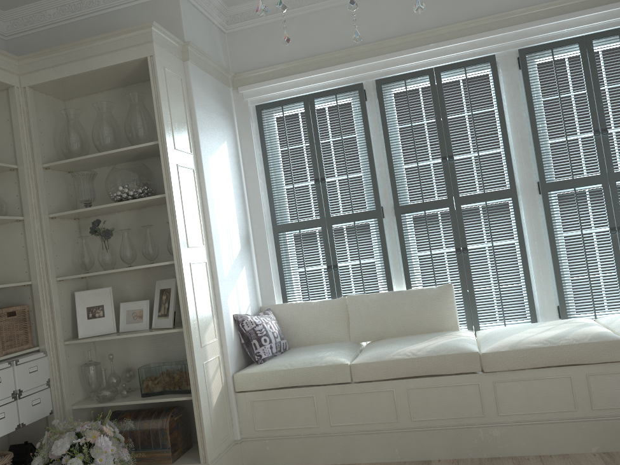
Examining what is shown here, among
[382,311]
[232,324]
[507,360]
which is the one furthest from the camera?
[382,311]

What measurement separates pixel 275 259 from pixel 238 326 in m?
0.78

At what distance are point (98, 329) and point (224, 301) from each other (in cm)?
82

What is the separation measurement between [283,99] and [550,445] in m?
2.98

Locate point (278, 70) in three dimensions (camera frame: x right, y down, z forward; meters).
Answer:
(-0.25, -1.27, 4.42)

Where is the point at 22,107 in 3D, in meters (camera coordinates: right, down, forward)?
(-1.83, -0.80, 3.58)

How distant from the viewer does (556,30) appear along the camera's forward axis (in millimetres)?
3939

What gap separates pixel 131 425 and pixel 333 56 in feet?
9.69

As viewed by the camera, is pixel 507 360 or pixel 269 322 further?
pixel 269 322

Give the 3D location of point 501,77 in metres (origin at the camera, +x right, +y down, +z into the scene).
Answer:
(1.38, -1.11, 4.07)

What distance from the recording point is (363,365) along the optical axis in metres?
3.48

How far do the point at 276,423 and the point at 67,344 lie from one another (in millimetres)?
1441

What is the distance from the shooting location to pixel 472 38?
405 cm

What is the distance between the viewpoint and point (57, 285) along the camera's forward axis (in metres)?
3.61

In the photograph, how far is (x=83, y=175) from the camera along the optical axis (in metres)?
3.64

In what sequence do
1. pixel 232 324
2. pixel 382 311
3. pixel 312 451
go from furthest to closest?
pixel 382 311 → pixel 232 324 → pixel 312 451

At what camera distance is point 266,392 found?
3639 mm

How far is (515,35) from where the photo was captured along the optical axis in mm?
4001

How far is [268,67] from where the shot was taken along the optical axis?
4.40 metres

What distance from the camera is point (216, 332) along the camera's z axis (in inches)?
142

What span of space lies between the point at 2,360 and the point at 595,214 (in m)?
3.88

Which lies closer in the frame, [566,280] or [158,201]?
[158,201]

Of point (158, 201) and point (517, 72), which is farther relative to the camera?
point (517, 72)
